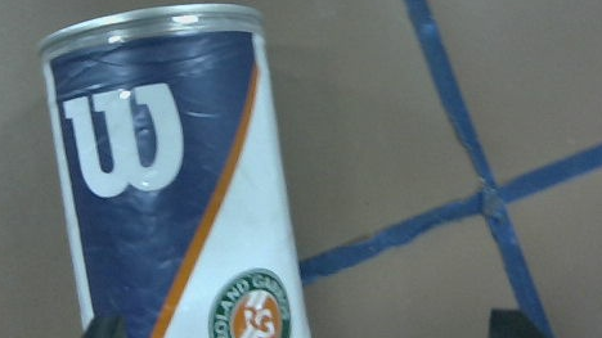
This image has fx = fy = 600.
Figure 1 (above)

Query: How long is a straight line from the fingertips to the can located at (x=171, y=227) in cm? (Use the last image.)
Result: Approximately 4.5 centimeters.
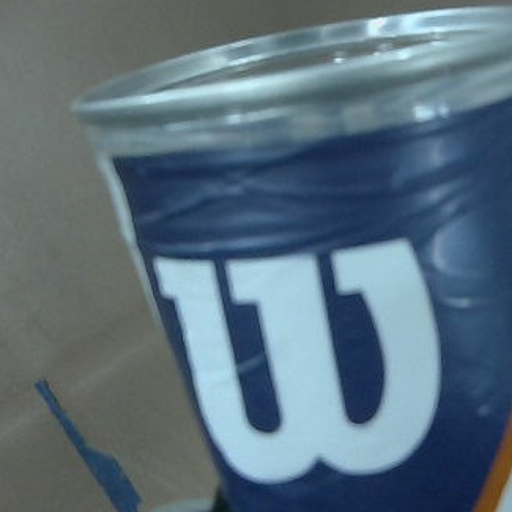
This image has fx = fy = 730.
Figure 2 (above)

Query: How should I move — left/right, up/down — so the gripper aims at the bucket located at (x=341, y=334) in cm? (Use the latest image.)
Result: 1.2 centimeters left and 4.1 centimeters up.
